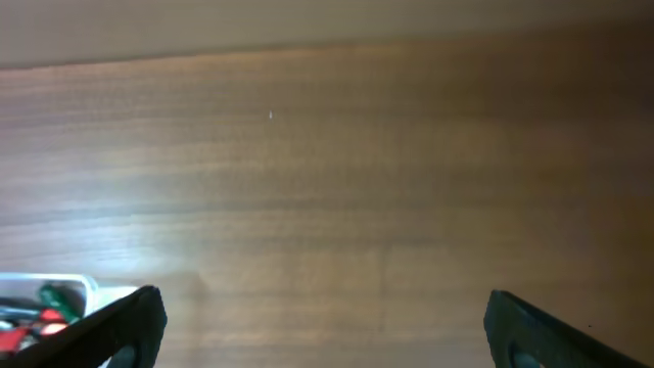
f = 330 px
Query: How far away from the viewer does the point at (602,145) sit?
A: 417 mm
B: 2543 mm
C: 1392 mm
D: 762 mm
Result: A
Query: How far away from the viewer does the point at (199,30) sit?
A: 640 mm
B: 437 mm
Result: B
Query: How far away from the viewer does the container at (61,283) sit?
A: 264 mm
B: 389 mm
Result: B
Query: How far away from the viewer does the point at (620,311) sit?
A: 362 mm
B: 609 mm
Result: A
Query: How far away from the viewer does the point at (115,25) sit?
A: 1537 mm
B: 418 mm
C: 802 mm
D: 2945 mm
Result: B
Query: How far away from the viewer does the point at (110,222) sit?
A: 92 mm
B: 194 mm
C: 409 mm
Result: C
